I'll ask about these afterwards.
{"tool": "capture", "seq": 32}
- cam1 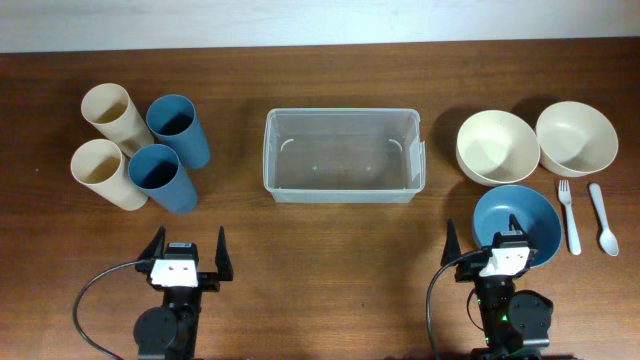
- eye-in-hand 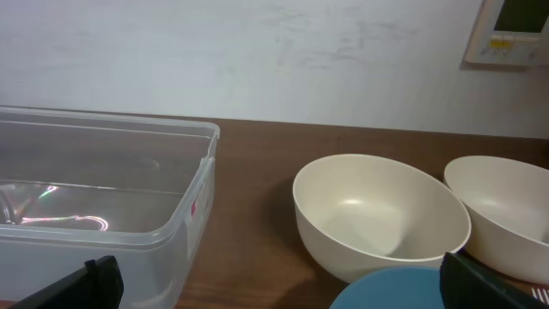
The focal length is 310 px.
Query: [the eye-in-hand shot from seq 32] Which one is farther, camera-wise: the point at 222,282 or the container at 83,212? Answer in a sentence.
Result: Comparing the point at 222,282 with the container at 83,212, the object at greater depth is the container at 83,212.
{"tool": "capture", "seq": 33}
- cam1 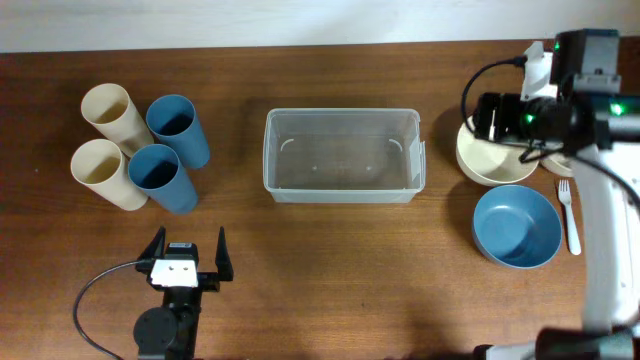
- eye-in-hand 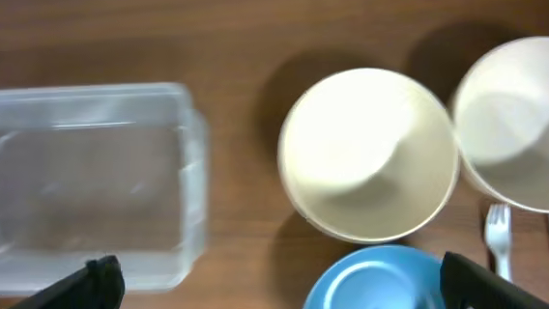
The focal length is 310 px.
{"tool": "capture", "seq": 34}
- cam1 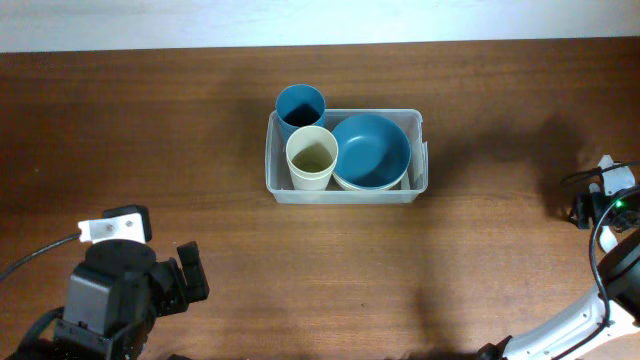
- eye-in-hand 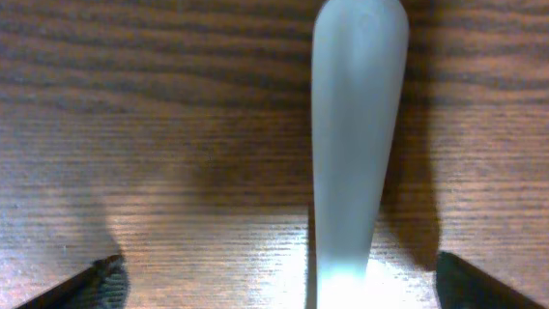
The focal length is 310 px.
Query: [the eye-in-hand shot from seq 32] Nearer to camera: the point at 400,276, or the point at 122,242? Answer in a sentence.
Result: From the camera's viewpoint, the closer of the point at 400,276 and the point at 122,242 is the point at 122,242.
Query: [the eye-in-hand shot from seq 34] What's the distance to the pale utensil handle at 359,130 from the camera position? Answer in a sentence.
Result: The pale utensil handle at 359,130 lies at roughly 7.5 centimeters from the camera.
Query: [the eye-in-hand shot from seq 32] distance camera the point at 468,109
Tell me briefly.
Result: The depth of the point at 468,109 is 61.8 centimeters.
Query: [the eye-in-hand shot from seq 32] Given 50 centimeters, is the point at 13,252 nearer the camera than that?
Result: yes
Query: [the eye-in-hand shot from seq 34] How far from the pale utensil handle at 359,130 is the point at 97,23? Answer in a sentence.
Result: Going straight from the point at 97,23 to the pale utensil handle at 359,130 covers 6.9 centimeters.
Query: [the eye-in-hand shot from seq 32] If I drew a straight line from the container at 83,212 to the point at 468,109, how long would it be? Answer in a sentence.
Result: The estimated distance from the point at 468,109 to the container at 83,212 is 67.5 centimeters.
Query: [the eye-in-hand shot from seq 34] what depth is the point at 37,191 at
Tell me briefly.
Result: The depth of the point at 37,191 is 8.8 centimeters.
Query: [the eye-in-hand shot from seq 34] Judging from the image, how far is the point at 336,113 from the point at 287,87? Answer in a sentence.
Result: Going straight from the point at 336,113 to the point at 287,87 covers 1.6 centimeters.
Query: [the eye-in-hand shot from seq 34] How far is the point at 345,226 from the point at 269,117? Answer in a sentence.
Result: Measured point to point, the point at 345,226 and the point at 269,117 are 3.6 centimeters apart.
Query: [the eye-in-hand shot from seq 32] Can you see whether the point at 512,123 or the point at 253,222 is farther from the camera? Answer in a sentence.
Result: Between the point at 512,123 and the point at 253,222, the object deeper in the scene is the point at 512,123.
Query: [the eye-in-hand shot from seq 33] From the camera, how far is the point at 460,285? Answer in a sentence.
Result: By my estimate, the point at 460,285 is 8.3 centimeters from the camera.
